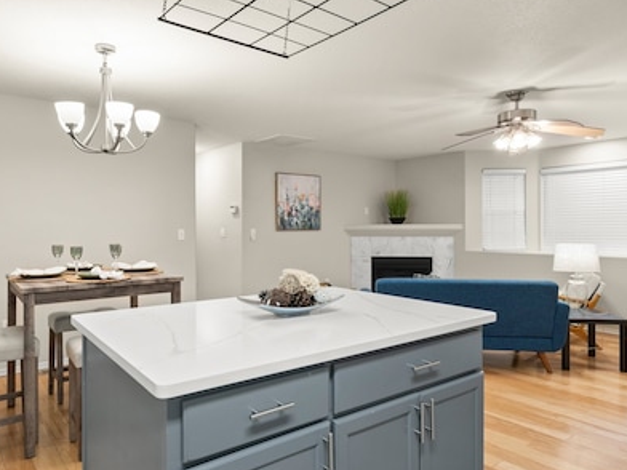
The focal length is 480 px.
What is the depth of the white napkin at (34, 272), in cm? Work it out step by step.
Opposite edges: (9, 274), (65, 271)
Physical size ≈ 34.4 cm
Size in the image = √((65 - 9)² + (274 - 271)²) = 56 px
Depth = focal length × physical size / size in the image = 480 × 34.4 / 56 = 294.9 cm
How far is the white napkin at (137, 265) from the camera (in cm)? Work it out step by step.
Opposite edges: (116, 266), (157, 265)
Physical size ≈ 26.6 cm
Size in the image = √((157 - 116)² + (266 - 265)²) = 41 px
Depth = focal length × physical size / size in the image = 480 × 26.6 / 41 = 311.4 cm
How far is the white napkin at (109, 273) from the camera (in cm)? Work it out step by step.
Opposite edges: (90, 271), (124, 276)
Physical size ≈ 20.1 cm
Size in the image = √((124 - 90)² + (276 - 271)²) = 34 px
Depth = focal length × physical size / size in the image = 480 × 20.1 / 34 = 283.8 cm
